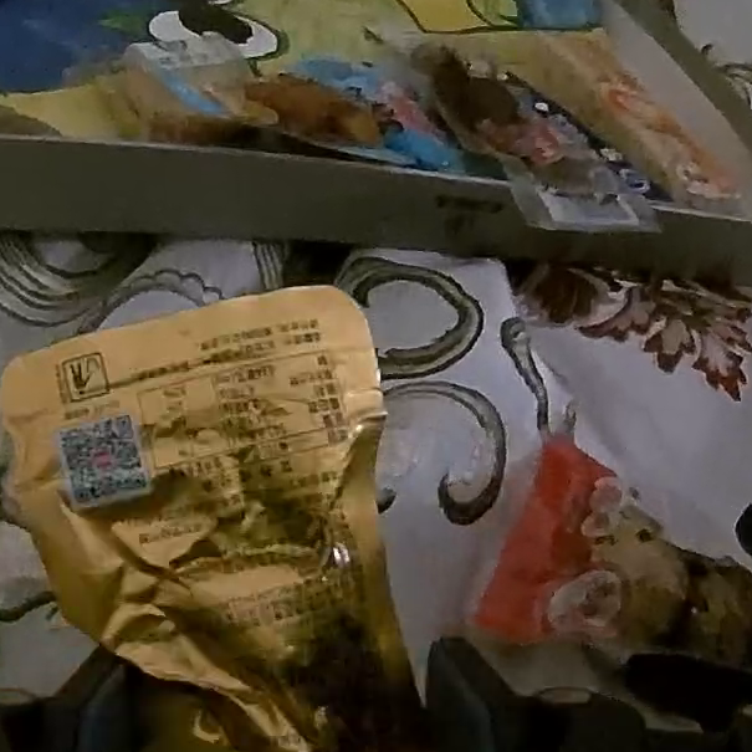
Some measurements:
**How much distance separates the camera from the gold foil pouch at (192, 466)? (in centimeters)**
14.3 centimeters

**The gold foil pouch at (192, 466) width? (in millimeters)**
53 millimeters

